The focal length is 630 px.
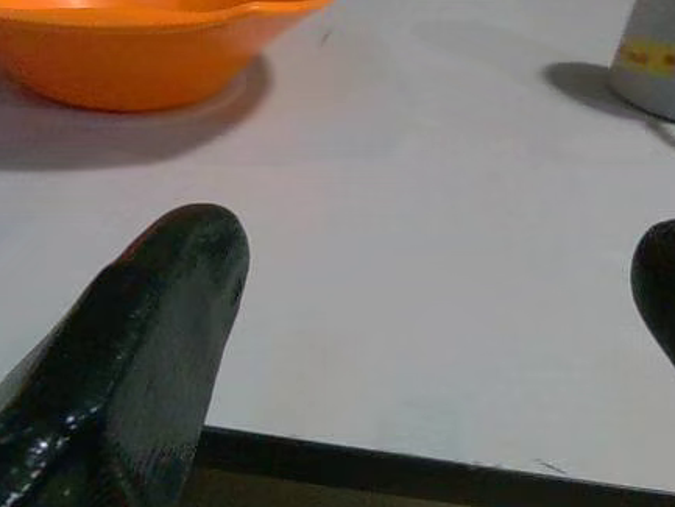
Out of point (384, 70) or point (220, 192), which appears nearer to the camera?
point (220, 192)

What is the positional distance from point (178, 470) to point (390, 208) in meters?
0.156

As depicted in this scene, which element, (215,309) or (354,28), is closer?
(215,309)

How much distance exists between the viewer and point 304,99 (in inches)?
11.44

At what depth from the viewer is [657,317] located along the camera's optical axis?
96mm

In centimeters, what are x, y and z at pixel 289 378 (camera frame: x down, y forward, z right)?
(3.0, 15.9, -1.1)

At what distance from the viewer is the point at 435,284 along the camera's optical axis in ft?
0.634

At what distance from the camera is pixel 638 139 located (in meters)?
0.298

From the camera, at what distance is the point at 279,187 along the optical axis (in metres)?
0.228

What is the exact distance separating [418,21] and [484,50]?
0.056 metres

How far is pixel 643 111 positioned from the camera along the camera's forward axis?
33.0 cm

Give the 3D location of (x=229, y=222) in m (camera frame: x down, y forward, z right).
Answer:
(-0.005, 0.101, -0.017)

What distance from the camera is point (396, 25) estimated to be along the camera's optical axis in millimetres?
399

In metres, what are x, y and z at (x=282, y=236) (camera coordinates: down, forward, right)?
(-0.006, 0.205, -0.017)

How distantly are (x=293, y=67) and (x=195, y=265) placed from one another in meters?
0.254

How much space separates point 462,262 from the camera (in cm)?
20.3

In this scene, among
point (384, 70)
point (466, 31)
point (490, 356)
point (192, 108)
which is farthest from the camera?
point (466, 31)

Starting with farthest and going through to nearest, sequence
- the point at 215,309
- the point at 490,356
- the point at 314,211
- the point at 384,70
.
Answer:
1. the point at 384,70
2. the point at 314,211
3. the point at 490,356
4. the point at 215,309

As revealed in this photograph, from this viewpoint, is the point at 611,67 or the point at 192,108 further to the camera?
the point at 611,67

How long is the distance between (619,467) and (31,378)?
131 mm

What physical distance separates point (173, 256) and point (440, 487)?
101mm

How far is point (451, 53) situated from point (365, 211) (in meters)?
0.190

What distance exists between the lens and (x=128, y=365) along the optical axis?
65 millimetres
